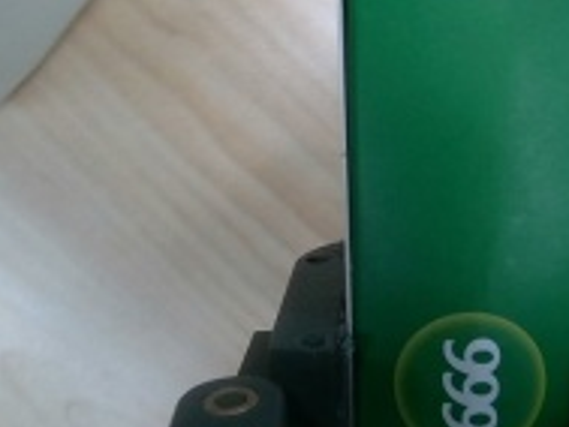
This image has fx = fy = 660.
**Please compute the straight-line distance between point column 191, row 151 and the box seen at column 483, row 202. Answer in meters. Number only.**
0.176

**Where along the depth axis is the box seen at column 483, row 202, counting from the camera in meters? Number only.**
0.073

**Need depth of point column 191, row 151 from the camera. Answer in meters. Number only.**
0.239

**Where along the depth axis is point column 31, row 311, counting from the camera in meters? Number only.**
0.251

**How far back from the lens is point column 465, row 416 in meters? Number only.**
0.077

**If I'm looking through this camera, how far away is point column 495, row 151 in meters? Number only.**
0.072

